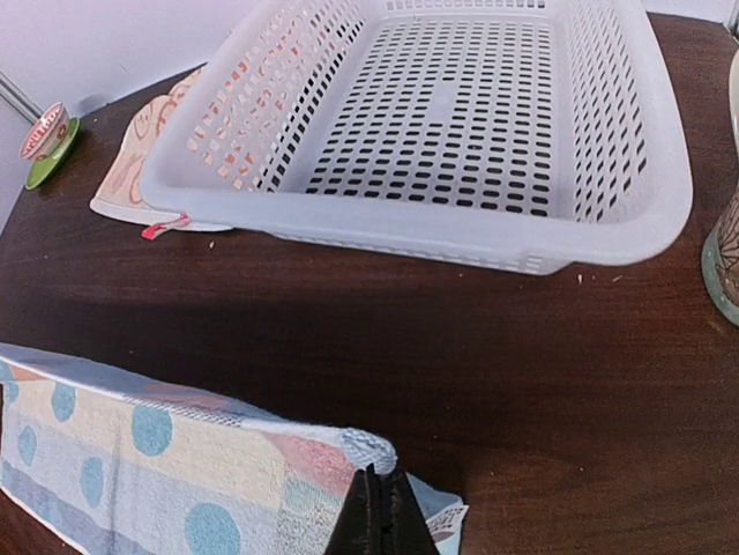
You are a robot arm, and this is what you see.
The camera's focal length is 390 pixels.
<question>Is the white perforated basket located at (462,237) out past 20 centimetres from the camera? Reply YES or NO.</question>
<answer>NO</answer>
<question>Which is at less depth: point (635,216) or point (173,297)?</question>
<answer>point (635,216)</answer>
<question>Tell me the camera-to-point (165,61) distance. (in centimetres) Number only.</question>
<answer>47.4</answer>
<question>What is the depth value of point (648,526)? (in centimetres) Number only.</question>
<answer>14.0</answer>
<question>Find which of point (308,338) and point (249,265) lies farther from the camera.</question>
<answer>point (249,265)</answer>
